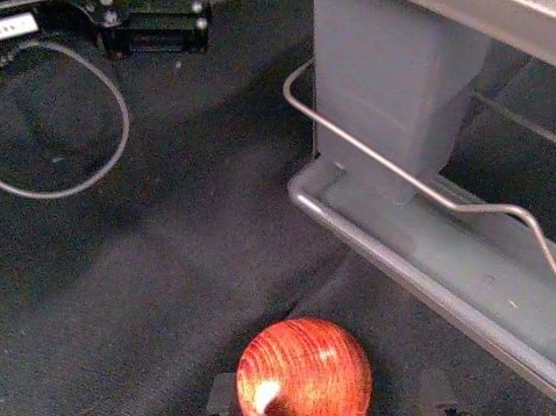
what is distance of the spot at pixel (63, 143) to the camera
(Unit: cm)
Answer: The range from the camera to the spot at pixel (63, 143) is 33 centimetres.
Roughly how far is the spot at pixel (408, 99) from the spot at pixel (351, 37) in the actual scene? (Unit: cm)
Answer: The distance of the spot at pixel (408, 99) from the spot at pixel (351, 37) is about 3 centimetres.
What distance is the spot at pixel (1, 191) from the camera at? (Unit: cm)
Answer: Seen from the camera, the spot at pixel (1, 191) lies at a depth of 31 centimetres.
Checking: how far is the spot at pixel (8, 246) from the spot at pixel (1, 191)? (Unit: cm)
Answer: A string stretched from the spot at pixel (8, 246) to the spot at pixel (1, 191) would measure 5 centimetres.
